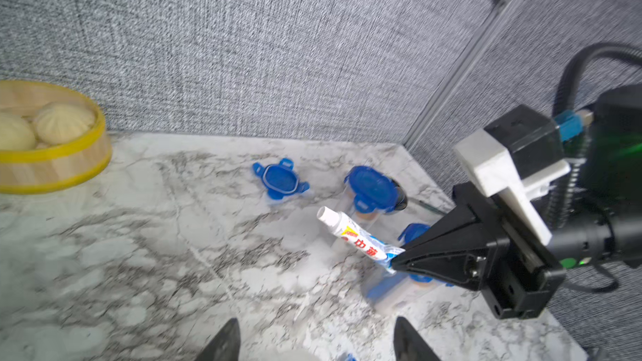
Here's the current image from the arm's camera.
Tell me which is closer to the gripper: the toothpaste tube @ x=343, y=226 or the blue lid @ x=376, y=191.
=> The toothpaste tube
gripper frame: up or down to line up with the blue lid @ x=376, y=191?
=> Down
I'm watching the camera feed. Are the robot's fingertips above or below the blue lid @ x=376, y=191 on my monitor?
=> Below
